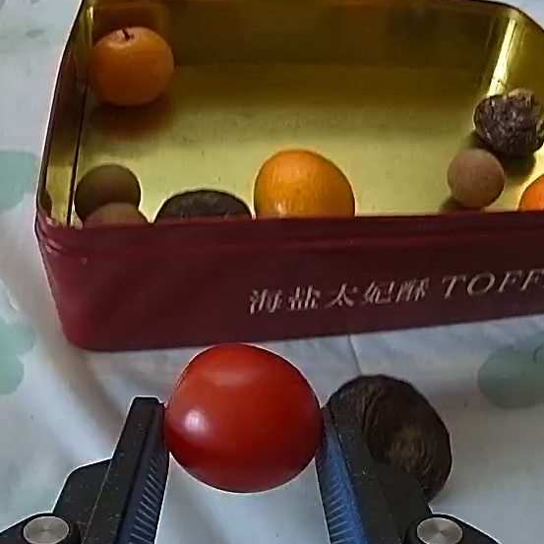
Side to side, the width of the red tomato at (244, 420) is about 3 centimetres.
Between the red tomato at (244, 420) and the orange at (298, 185), the one lying at greater depth is the orange.
The camera depth at the dark wrinkled fruit at (402, 429) is 14 centimetres.
